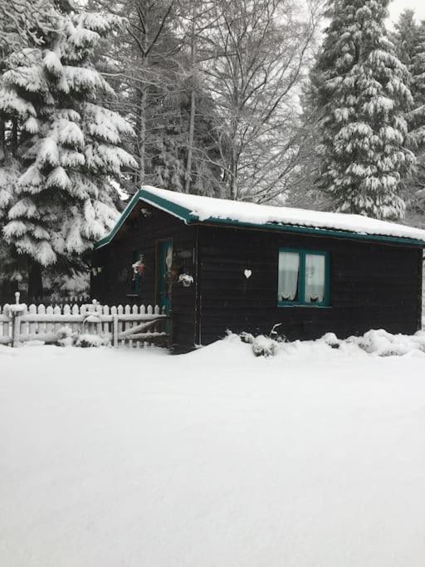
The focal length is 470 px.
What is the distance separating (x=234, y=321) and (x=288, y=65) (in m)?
17.3

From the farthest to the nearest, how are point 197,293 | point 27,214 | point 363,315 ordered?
point 27,214 → point 363,315 → point 197,293

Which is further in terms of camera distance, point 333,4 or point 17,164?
point 333,4

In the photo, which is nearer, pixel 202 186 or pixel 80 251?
pixel 80 251

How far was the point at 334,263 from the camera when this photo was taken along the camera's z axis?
12688 millimetres

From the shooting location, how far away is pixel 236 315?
11.3 m

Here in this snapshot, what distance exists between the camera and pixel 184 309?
11.4m

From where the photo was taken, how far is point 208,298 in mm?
10961

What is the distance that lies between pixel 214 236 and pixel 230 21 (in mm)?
16133

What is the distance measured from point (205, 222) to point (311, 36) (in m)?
17.8

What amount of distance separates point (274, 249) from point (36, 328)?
20.0ft

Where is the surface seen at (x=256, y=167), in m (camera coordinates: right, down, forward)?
(2.33, -6.11, 24.48)

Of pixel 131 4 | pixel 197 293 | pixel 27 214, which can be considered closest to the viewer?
pixel 197 293

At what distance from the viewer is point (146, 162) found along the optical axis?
984 inches

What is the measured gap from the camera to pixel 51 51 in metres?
16.5

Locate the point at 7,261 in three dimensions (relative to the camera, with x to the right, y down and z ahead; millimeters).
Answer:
(-7327, -803, 16688)

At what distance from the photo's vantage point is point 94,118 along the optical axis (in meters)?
17.7

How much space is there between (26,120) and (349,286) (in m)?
12.7

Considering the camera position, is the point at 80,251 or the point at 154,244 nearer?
the point at 154,244

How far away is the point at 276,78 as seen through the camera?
77.6ft

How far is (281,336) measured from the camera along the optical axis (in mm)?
11844

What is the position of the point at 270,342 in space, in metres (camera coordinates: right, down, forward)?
(1.33, 1.36, 10.78)

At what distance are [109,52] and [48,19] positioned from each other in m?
15.9
